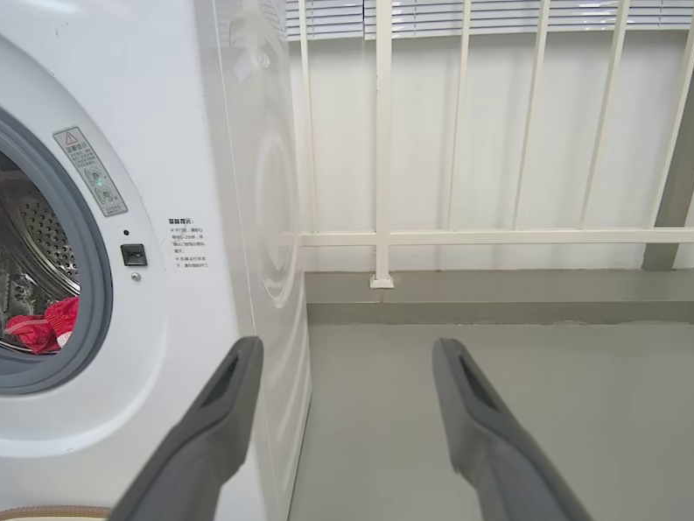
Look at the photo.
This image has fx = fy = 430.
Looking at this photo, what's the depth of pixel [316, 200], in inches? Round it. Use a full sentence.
Relative to the camera, pixel [316, 200] sits at a depth of 56 in.
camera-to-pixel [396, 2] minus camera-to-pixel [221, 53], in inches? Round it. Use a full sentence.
The camera's distance to pixel [396, 2] is greater than its distance to pixel [221, 53] by 35 in.
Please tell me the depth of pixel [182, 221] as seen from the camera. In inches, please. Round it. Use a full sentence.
From the viewpoint of this photo, pixel [182, 221] is 15 in away.
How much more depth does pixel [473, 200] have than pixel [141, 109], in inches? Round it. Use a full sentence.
Pixel [473, 200] is more remote from the camera than pixel [141, 109] by 41 in.
